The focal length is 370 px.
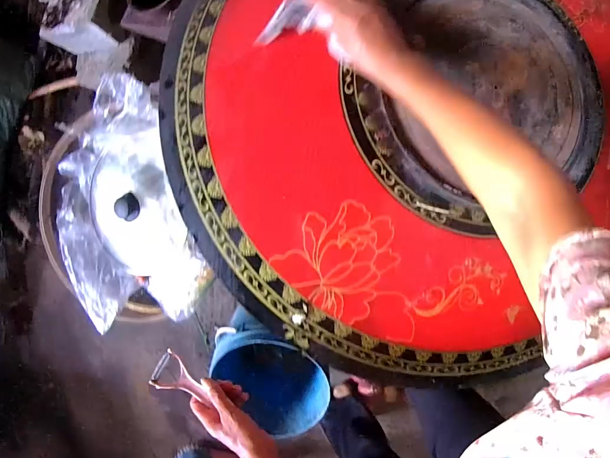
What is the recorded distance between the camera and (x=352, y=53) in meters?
0.407

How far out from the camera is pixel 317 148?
47.3cm

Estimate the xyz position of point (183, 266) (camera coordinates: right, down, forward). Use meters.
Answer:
(-0.234, 0.067, 0.661)

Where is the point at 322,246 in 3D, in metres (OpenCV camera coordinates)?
(0.024, 0.024, 0.494)

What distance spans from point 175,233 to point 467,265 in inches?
19.98

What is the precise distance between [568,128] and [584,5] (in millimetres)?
269

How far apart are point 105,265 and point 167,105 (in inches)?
15.37

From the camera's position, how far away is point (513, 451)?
197mm

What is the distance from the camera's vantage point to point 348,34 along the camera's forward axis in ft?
1.307

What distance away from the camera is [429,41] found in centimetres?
44.8

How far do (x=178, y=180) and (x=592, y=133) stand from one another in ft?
2.180

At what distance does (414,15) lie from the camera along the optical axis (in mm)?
442

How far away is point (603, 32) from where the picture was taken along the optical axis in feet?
1.418

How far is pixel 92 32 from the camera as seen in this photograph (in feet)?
2.286

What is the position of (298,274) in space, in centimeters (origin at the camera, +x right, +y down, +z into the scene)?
(-0.9, 6.2, 49.9)

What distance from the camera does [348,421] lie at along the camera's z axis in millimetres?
1169

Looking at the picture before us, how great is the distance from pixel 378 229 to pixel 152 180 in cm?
42.7
